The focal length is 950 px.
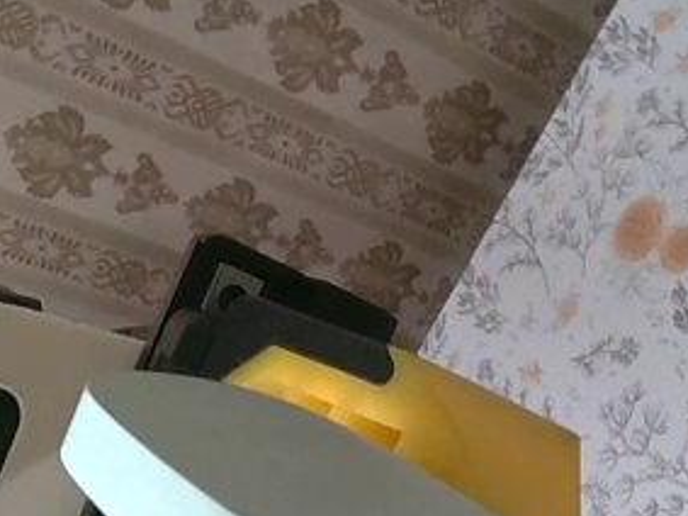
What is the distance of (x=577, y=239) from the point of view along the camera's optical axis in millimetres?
622

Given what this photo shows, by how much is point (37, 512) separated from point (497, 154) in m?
0.641

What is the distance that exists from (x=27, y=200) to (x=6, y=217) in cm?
2.0

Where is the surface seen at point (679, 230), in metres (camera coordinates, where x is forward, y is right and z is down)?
(0.547, 0.192, -0.015)

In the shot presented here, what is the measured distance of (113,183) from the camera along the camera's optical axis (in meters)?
0.700

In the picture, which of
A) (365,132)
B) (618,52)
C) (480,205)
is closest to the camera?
(618,52)

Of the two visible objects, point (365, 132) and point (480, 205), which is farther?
point (480, 205)

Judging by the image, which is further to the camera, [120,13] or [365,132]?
[365,132]

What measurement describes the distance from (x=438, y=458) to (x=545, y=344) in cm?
47.9

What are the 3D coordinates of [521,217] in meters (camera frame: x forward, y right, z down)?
(0.685, 0.126, -0.027)

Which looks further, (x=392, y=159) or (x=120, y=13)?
(x=392, y=159)

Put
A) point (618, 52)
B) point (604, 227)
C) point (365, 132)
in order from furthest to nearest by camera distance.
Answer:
point (365, 132) → point (618, 52) → point (604, 227)

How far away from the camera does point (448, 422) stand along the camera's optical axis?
0.491ft

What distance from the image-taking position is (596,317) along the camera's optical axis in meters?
0.579

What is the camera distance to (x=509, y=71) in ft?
2.480

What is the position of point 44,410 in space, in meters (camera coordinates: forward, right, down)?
(0.178, -0.057, 0.029)

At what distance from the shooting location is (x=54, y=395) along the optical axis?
179 mm

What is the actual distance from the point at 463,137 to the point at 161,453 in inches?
27.70

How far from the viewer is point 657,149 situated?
585 mm

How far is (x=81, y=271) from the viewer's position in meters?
0.718

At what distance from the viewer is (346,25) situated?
0.706m

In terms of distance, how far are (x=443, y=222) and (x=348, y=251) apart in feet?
0.272
